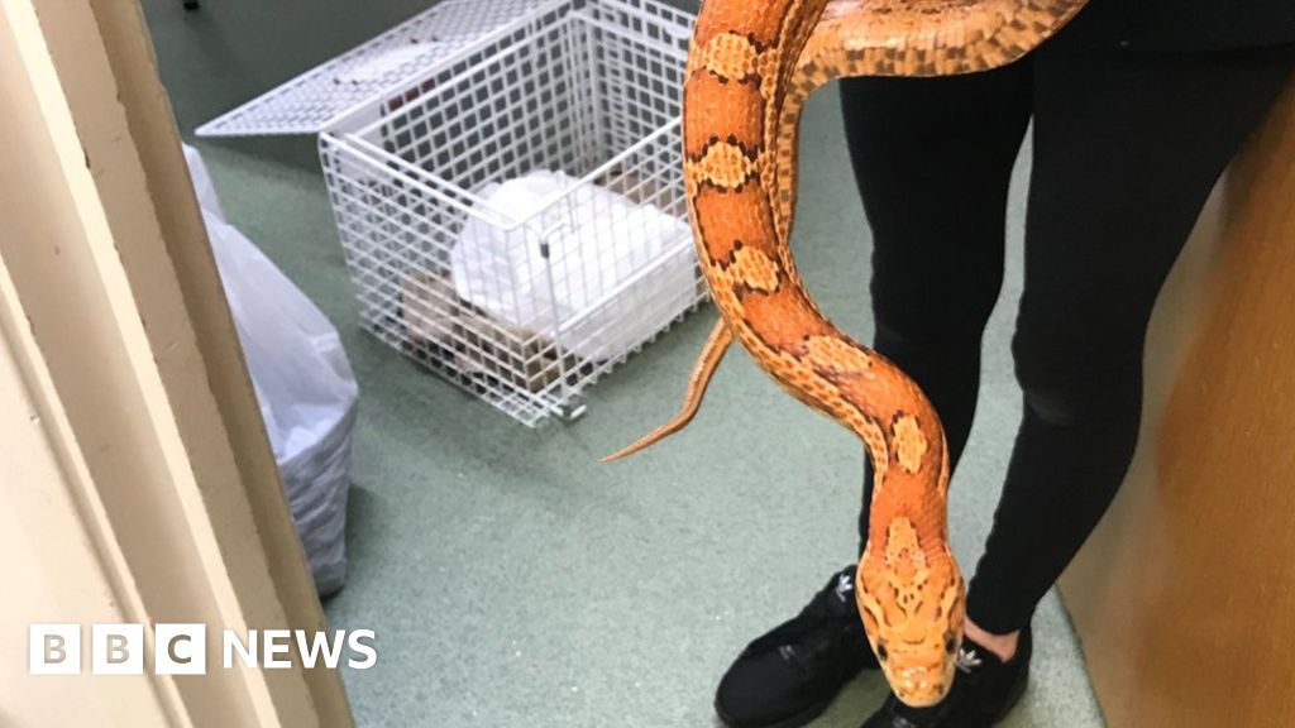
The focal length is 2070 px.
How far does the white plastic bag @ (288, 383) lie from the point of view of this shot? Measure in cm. Its depth is about 225.8 cm.
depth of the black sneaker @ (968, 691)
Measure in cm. The camera is 206.9 cm from the black sneaker @ (968, 691).
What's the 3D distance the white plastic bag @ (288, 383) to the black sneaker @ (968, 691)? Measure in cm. About 79.6 cm apart.
